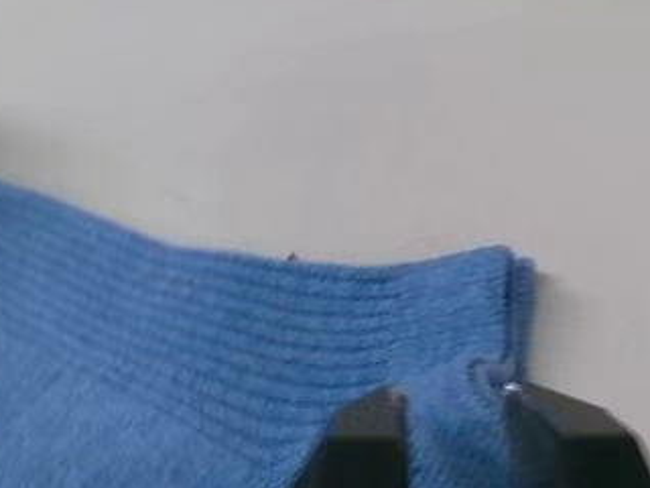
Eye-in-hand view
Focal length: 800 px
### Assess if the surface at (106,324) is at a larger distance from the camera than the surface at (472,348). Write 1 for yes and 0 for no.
1

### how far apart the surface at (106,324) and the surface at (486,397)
Approx. 9.3 centimeters.

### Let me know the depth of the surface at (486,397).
Approx. 12.1 centimeters.

